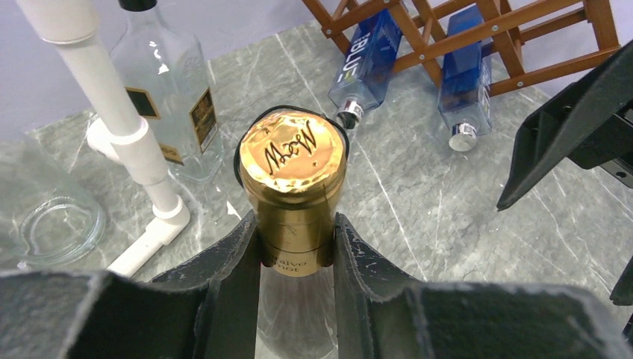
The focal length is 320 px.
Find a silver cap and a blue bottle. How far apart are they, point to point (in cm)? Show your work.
Silver cap: at (462, 141), depth ≈ 43.4 cm
Blue bottle: at (357, 93), depth ≈ 43.8 cm
Difference in the image plane ≈ 15.7 cm
Depth difference = 43.8 - 43.4 = 0.4 cm
Distance = sqrt(difference in the image plane^2 + depth difference^2) = sqrt(15.7^2 + 0.4^2) = 15.7 cm
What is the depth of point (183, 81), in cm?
31.0
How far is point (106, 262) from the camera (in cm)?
37.8
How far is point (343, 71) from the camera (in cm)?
47.3
